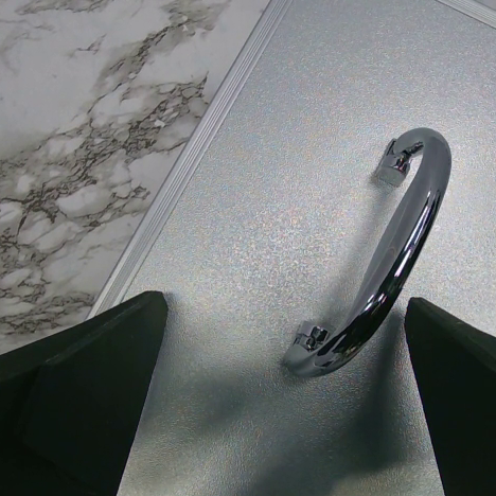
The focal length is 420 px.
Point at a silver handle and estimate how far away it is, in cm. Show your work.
Pixel: (318, 352)
Edges: (317, 375), (436, 133)
Apparent size = √((436 − 317)² + (375 − 133)²) = 270 px
Physical size ≈ 8.5 cm
Distance from the camera = focal length × physical size ÷ apparent size = 420 × 8.5 ÷ 270 = 13.2 cm
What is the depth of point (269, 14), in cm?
17.4
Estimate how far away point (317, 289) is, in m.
0.157
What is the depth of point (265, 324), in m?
0.154
